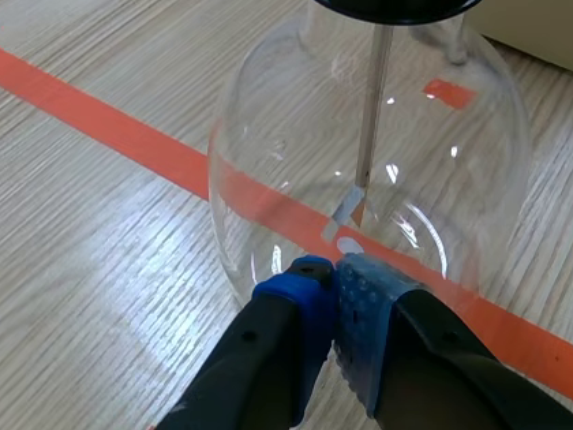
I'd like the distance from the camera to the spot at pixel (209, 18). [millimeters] Roughly 299 mm.
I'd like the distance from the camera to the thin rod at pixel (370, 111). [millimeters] Roughly 117 mm.
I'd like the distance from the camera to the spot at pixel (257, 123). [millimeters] Roughly 137 mm.
